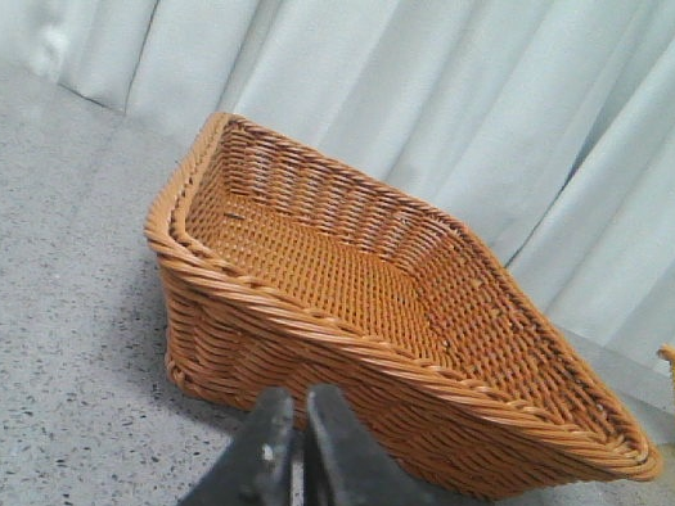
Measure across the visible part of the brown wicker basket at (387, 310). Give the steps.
Actual size ≈ 23.5 cm
Edge pixels: (147, 223), (660, 460)
Size in the image = √((660 - 147)² + (460 - 223)²) = 565 px
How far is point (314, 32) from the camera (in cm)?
58.3
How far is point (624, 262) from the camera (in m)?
0.714
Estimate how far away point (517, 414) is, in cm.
24.0
